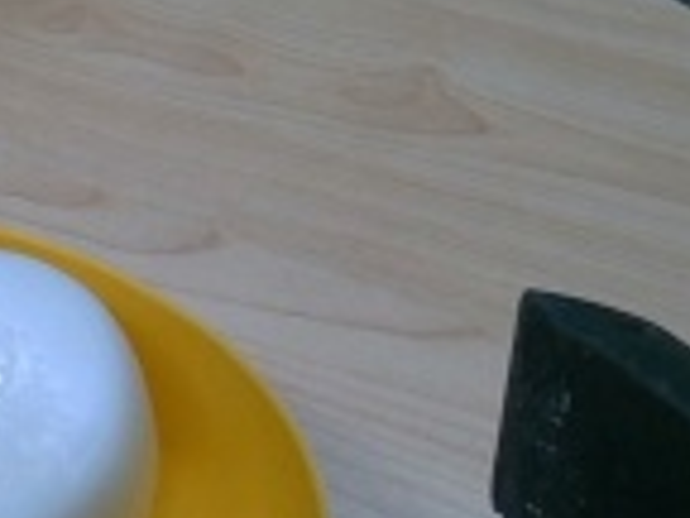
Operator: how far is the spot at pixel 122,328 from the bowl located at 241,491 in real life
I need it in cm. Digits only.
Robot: 3.5
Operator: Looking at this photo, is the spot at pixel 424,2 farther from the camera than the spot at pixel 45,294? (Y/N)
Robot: Y.
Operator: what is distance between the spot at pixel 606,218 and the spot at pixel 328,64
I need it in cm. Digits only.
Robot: 8.5
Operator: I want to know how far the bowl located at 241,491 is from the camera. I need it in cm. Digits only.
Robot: 17.0
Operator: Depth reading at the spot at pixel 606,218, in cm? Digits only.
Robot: 27.0
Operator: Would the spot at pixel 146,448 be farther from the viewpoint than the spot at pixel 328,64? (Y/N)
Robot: N.
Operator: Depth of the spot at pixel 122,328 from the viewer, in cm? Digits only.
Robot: 17.9
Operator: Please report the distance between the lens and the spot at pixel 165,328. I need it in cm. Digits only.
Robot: 17.7
